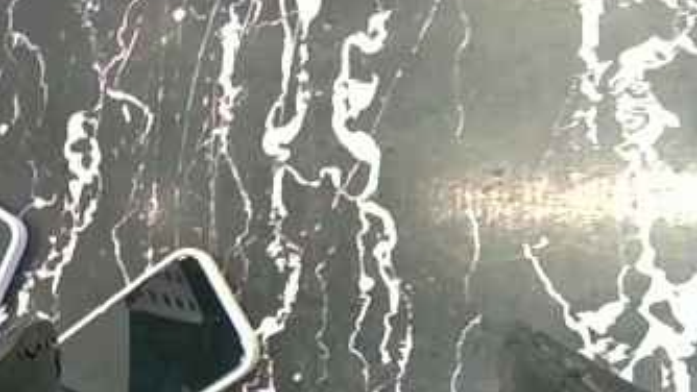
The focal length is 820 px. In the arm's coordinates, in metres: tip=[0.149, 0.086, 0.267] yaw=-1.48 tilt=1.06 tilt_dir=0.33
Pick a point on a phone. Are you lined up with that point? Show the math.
Phone: at (172, 340)
Going straight down, the gripper lands at: (489, 352)
Offset right in the image ≈ -0.163 m
Offset up in the image ≈ 0.005 m
Image right, in the arm's axes = (cos(yaw), sin(yaw)) = (cos(-1.48), sin(-1.48)) = (0.091, -0.996)
Image up, in the arm's axes = (-sin(yaw), cos(yaw)) = (0.996, 0.091)
Move = offset right * image right + offset up * image up = -0.163 * (0.091, -0.996) + 0.005 * (0.996, 0.091) = (-0.010, 0.163) m
Goal = tip + move = (0.149, 0.086) + (-0.010, 0.163) = (0.139, 0.249) m
Distance to move = sqrt((-0.010)^2 + 0.163^2) = 0.163 m
Lined up (within 0.02 m)? 0.163 >= 0.02, so no
